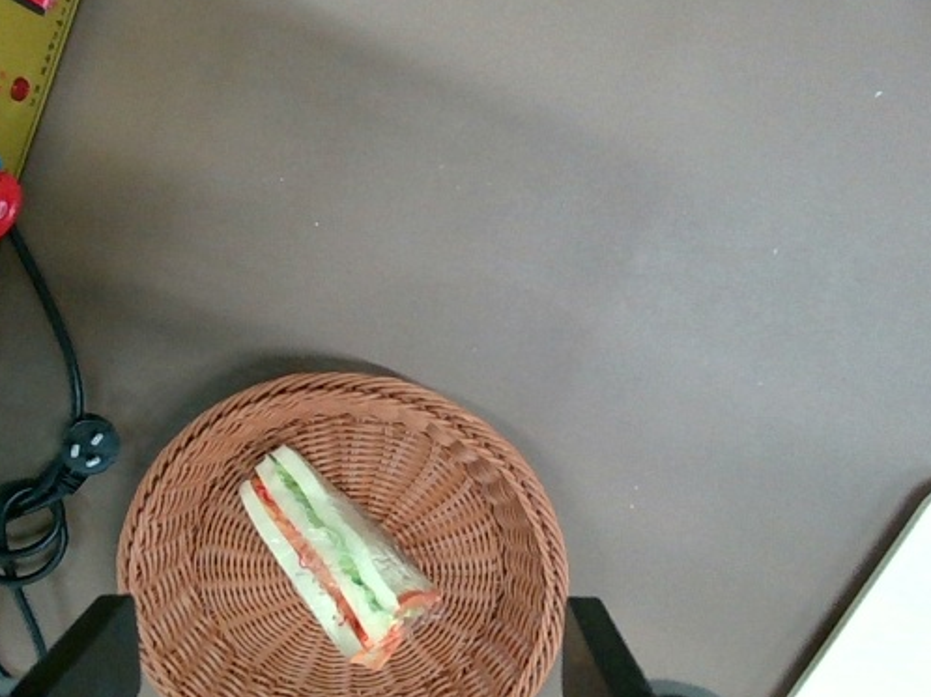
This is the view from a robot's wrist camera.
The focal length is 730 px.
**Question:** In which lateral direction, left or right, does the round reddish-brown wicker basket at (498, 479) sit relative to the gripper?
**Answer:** Right, I think.

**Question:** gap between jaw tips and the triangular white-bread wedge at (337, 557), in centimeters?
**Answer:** About 26.4 centimeters.

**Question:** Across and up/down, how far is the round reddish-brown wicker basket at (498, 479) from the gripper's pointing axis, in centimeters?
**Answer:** Move 7.0 centimeters right and 6.5 centimeters down.

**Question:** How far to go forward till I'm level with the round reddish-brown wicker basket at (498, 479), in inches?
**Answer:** 11.6 inches more.

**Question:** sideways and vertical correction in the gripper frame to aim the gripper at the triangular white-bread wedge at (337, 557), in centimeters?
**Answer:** You'd move 2.9 centimeters left and 9.6 centimeters down.

